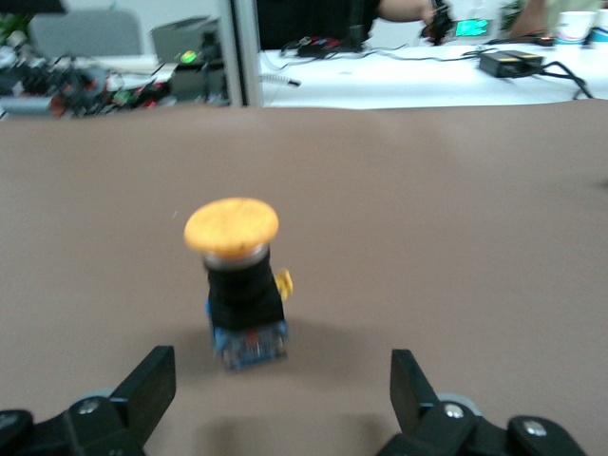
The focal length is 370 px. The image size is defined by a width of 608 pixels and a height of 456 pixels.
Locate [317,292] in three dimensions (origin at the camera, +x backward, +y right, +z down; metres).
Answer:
(-0.218, 0.006, 0.035)

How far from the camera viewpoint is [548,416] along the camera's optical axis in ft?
0.496

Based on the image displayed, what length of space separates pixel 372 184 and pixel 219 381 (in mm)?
219

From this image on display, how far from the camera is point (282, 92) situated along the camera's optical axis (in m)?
0.677

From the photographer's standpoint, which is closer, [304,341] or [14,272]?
[304,341]

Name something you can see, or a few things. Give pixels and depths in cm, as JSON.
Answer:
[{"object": "button", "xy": [237, 286], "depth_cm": 15.9}]

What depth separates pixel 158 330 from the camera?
0.199m

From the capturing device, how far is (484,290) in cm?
21.3

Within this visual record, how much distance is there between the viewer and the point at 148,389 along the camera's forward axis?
0.124 meters

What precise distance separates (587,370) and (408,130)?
0.336 m

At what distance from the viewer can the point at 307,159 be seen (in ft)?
1.259

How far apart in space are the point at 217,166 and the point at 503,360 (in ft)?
1.005

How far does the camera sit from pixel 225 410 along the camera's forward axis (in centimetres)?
15.9

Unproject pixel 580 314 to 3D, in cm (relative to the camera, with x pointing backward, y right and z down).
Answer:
(-19.5, 14.6, 4.4)

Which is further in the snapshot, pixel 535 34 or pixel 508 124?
pixel 535 34

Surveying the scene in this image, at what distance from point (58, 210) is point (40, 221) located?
0.73 inches

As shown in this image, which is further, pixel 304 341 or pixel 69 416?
pixel 304 341

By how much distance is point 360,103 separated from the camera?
60.3 cm
